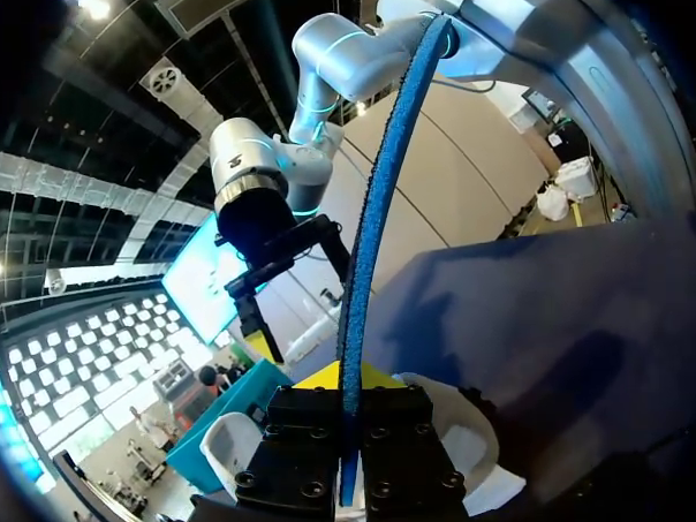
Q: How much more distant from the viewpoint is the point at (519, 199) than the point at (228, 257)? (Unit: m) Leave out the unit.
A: 0.57
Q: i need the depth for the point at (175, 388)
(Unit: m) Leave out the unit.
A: 2.15
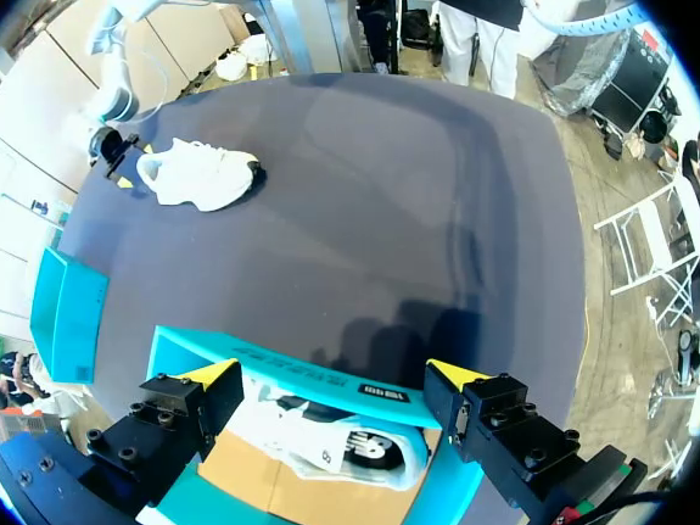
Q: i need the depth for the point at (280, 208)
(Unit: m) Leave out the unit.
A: 0.42
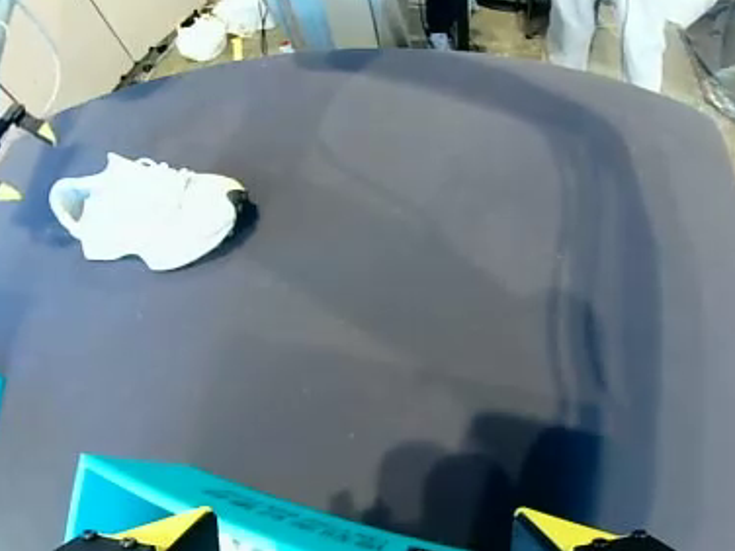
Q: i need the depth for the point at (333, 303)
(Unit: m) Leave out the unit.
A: 0.40
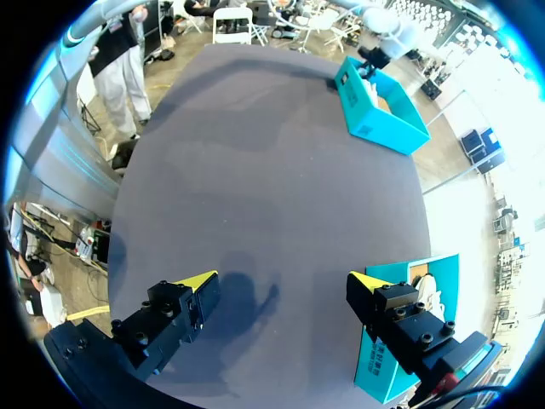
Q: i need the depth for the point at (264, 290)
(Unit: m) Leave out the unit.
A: 0.34
